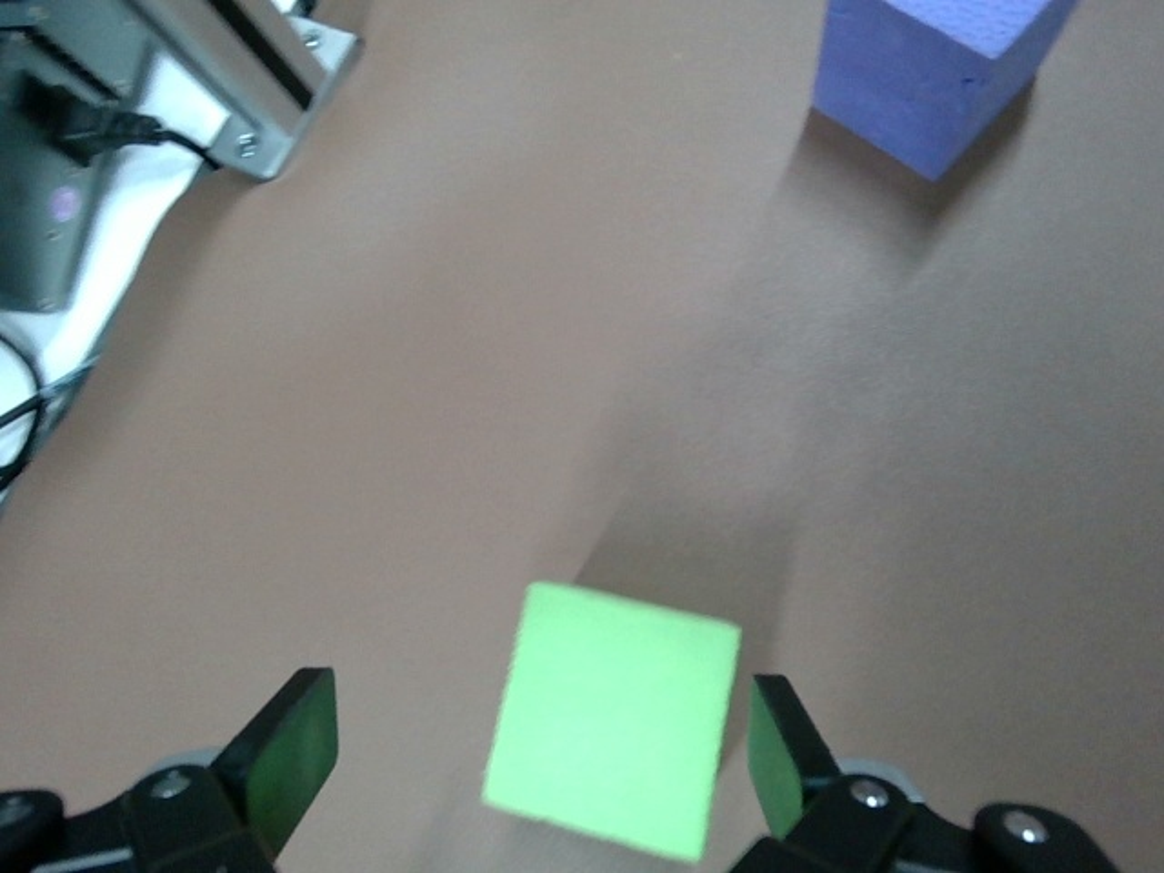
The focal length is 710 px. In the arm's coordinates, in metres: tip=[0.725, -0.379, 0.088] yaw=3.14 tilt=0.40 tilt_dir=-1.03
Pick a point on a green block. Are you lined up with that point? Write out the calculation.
Green block: at (617, 713)
Where the gripper would land: (573, 698)
Gap right in the picture ≈ 0.012 m
Gap up in the picture ≈ -0.004 m
Picture right, in the arm's axes = (cos(yaw), sin(yaw)) = (cos(3.14), sin(3.14)) = (-1.000, 0.002)
Picture up, in the arm's axes = (-sin(yaw), cos(yaw)) = (-0.002, -1.000)
Move = gap right · picture right + gap up · picture up = 0.012 · (-1.000, 0.002) + (-0.004) · (-0.002, -1.000) = (-0.012, 0.004) m
Goal = tip + move = (0.725, -0.379) + (-0.012, 0.004) = (0.713, -0.375) m
Length of the move = √((-0.012)² + 0.004²) = 0.013 m
Lined up (within 0.02 m)? 0.013 < 0.02, so yes
